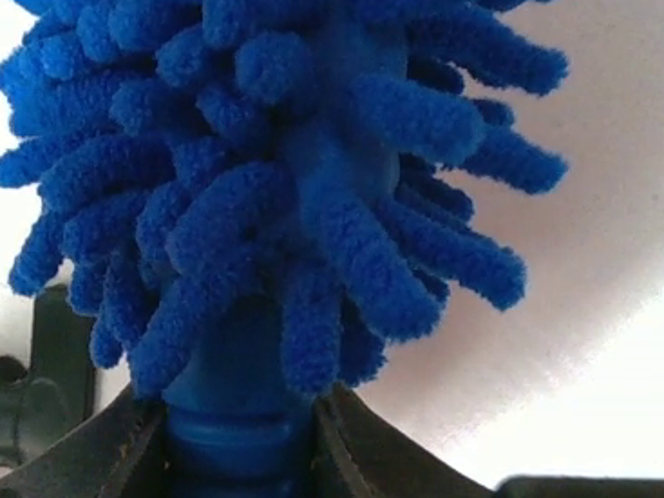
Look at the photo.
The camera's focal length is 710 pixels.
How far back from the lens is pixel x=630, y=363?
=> 18 cm
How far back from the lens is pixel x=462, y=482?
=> 8 cm
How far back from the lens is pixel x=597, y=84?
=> 17 cm
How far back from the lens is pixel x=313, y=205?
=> 9 cm
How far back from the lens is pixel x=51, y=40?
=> 10 cm
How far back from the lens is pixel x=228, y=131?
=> 9 cm
